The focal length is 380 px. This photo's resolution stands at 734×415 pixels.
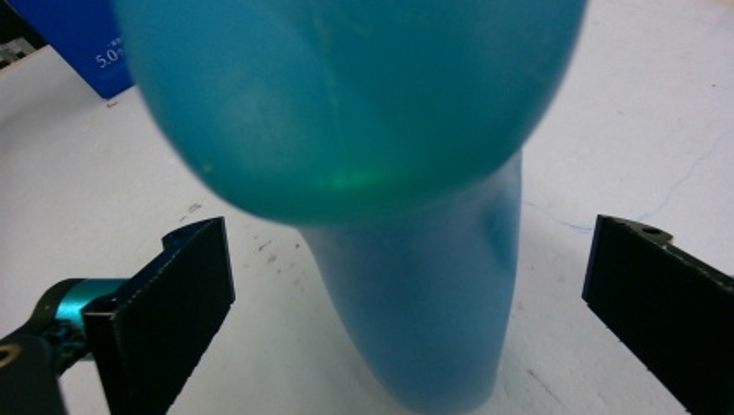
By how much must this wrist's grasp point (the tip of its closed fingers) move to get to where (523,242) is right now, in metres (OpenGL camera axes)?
(0.065, -0.010, -0.064)

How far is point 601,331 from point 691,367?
0.089 m

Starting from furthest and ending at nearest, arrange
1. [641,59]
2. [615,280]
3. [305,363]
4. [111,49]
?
[111,49], [641,59], [305,363], [615,280]

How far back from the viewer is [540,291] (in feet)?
0.528

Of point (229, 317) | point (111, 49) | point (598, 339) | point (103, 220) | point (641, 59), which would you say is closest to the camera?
point (598, 339)

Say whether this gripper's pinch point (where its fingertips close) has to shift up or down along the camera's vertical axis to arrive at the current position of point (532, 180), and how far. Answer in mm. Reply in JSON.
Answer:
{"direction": "up", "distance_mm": 20}

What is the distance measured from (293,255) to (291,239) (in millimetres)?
10

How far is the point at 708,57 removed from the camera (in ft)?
0.705

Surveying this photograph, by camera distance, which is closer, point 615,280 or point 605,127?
point 615,280

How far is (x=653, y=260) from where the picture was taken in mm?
75

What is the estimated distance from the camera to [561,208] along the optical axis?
0.182 m

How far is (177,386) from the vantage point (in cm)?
7.3

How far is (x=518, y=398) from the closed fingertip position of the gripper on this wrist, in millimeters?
85

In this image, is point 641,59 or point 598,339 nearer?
point 598,339

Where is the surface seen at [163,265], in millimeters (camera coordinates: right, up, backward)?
(-39, -11, -72)

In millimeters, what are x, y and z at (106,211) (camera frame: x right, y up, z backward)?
(-180, -4, -259)

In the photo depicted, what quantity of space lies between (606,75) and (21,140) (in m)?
0.478

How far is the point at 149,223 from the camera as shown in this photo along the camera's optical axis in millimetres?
242

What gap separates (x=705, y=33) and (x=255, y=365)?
31.7 cm

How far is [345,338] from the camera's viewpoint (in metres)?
0.169

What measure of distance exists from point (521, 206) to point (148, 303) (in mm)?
169

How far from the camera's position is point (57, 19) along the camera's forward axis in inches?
11.73

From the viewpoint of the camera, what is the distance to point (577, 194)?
184 mm

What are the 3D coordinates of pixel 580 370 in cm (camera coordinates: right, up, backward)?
(8.0, -6.2, -14.0)

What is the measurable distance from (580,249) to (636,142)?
0.074 metres

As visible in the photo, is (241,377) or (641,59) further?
(641,59)

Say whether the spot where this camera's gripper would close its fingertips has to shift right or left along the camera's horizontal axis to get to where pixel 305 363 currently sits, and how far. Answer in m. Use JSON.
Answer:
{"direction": "left", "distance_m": 0.036}
